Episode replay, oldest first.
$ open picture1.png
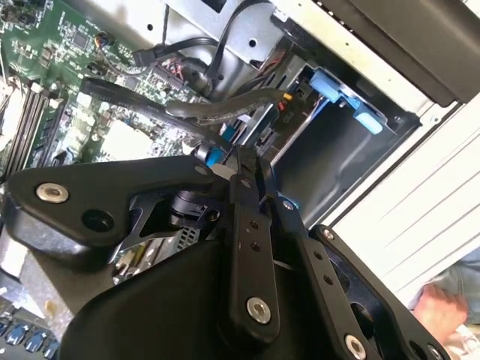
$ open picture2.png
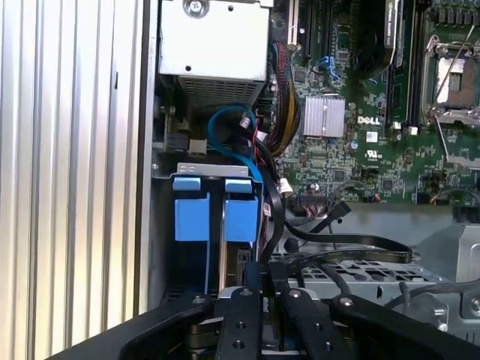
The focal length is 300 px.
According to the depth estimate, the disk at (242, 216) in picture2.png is 187 mm from the camera.
